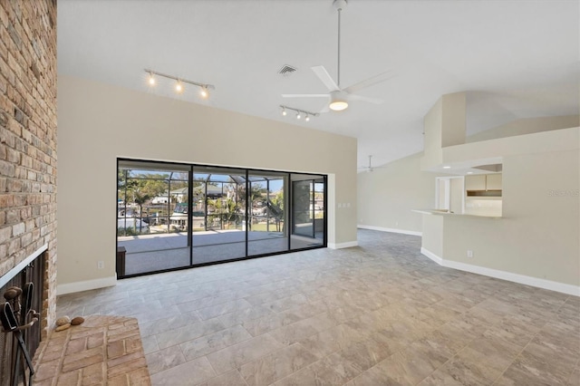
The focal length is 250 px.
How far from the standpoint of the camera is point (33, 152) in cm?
177

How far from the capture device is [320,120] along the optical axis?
19.9ft

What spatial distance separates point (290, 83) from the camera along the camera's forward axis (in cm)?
430

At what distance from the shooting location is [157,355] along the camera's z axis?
2.32 meters

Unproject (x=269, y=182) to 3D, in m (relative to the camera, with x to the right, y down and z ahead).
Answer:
(-0.59, -0.30, 7.39)

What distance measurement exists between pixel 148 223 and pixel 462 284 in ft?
22.9

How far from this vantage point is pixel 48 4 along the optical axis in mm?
2100

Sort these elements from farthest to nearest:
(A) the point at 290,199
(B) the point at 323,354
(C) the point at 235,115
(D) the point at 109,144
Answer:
(A) the point at 290,199 > (C) the point at 235,115 > (D) the point at 109,144 > (B) the point at 323,354

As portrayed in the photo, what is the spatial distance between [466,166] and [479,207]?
139 inches

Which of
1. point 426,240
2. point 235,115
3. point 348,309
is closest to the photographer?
point 348,309

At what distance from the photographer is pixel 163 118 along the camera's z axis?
4480mm

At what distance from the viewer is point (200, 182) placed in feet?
21.1

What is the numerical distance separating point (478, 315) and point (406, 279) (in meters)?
1.37

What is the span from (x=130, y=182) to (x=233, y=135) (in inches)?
102

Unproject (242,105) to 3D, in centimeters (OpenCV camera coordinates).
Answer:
(-94, -173, 504)

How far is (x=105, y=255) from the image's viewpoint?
4031 mm

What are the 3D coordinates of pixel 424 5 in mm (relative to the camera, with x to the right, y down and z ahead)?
(1474, -2049, 2791)

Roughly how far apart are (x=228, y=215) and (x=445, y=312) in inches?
222

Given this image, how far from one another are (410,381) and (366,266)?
10.8 feet

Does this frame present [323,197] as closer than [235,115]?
No

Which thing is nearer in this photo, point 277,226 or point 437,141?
point 437,141

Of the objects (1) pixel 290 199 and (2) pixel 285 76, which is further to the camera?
(1) pixel 290 199

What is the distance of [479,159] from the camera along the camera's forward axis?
471 centimetres
